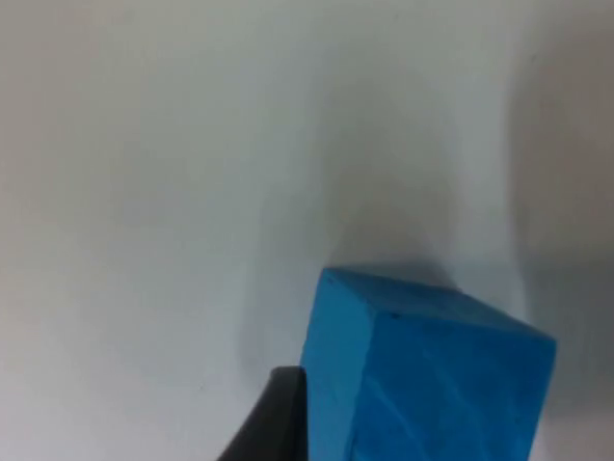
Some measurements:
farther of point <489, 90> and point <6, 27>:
point <489, 90>
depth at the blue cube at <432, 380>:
149 mm
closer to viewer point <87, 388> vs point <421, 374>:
point <421, 374>
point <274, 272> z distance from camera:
187 mm
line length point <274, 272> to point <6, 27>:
96 mm
